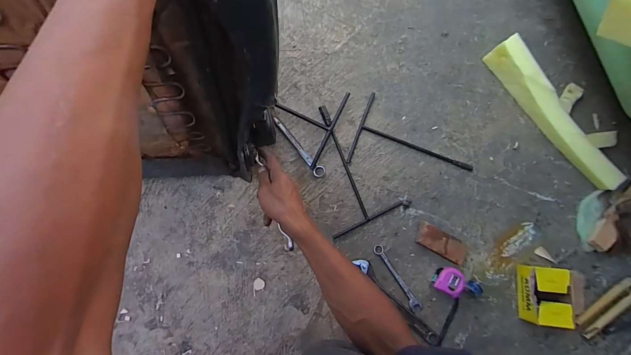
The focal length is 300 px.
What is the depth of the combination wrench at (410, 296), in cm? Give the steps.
Edge pixels: (375, 245), (418, 310)
Physical size parallel to the image plane: about 17.3 cm
Size in pixels = sqrt((418 - 375)^2 + (310 - 245)^2) = 78 px
Depth = focal length * physical size / size in pixels = 300 * 17.3 / 78 = 66.5 cm
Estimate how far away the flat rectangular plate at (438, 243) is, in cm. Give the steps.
Edge pixels: (419, 230), (466, 256)
Physical size parallel to the image plane: about 12.0 cm
Size in pixels = sqrt((466 - 419)^2 + (256 - 230)^2) = 54 px
Depth = focal length * physical size / size in pixels = 300 * 12.0 / 54 = 66.7 cm
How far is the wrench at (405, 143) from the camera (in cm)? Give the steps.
Edge pixels: (346, 158), (473, 168)
Physical size parallel to the image plane: about 29.9 cm
Size in pixels = sqrt((473 - 346)^2 + (168 - 158)^2) = 127 px
Depth = focal length * physical size / size in pixels = 300 * 29.9 / 127 = 70.6 cm
